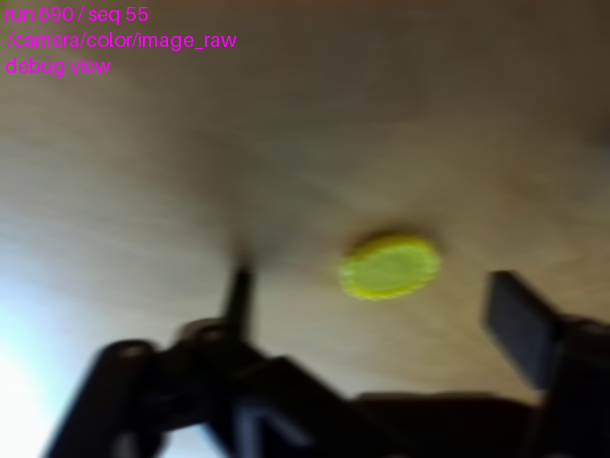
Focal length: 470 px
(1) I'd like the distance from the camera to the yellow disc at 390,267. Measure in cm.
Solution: 15.1
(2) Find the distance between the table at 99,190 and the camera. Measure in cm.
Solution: 11.7
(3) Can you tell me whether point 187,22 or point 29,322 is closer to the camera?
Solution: point 187,22
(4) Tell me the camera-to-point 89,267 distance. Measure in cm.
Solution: 14.0
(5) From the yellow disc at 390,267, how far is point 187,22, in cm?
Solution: 9.6
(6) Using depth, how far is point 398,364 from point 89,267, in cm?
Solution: 15.9
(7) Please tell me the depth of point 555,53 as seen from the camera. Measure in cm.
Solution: 10.6
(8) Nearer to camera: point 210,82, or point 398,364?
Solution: point 210,82
